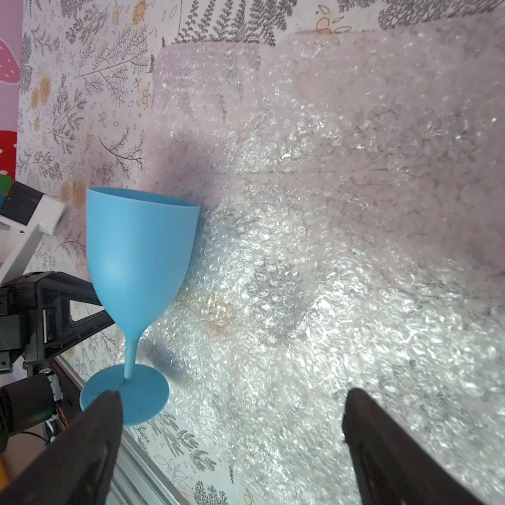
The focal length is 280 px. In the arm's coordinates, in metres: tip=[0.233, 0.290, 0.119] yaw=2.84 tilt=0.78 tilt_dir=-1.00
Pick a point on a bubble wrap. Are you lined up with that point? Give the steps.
Bubble wrap: pixel (408, 171)
Going straight down, the gripper lands at: (334, 334)
Offset right in the picture: about 0.041 m
Offset up in the picture: about 0.091 m
Picture right, in the arm's axes = (cos(yaw), sin(yaw)) = (cos(2.84), sin(2.84)) = (-0.955, 0.297)
Picture up, in the arm's axes = (-sin(yaw), cos(yaw)) = (-0.297, -0.955)
Move = offset right * picture right + offset up * picture up = 0.041 * (-0.955, 0.297) + 0.091 * (-0.297, -0.955) = (-0.066, -0.075) m
Target = tip + move = (0.233, 0.290) + (-0.066, -0.075) = (0.167, 0.215) m
Distance to move = sqrt((-0.066)^2 + (-0.075)^2) = 0.100 m
Lined up (within 0.02 m)? 0.100 >= 0.02, so no
